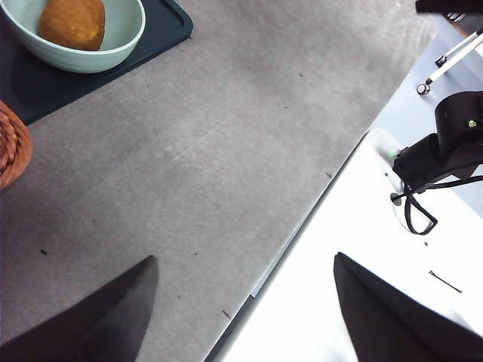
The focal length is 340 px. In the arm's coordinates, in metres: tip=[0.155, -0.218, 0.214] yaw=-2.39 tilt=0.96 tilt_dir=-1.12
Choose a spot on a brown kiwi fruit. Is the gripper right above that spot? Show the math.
Brown kiwi fruit: at (72, 23)
Going straight down, the gripper lands at: (157, 334)
Offset right in the image ≈ -0.119 m
Offset up in the image ≈ 0.246 m
Image right, in the arm's axes = (cos(yaw), sin(yaw)) = (cos(-2.39), sin(-2.39)) = (-0.731, -0.683)
Image up, in the arm's axes = (-sin(yaw), cos(yaw)) = (0.683, -0.731)
Move = offset right × image right + offset up × image up = -0.119 × (-0.731, -0.683) + 0.246 × (0.683, -0.731) = (0.255, -0.099) m
New position = tip + move = (0.155, -0.218) + (0.255, -0.099) = (0.410, -0.317) m
Length of the move = √(0.255² + (-0.099)²) = 0.274 m
Lined up (within 0.02 m)? 0.274 ≥ 0.02, so no
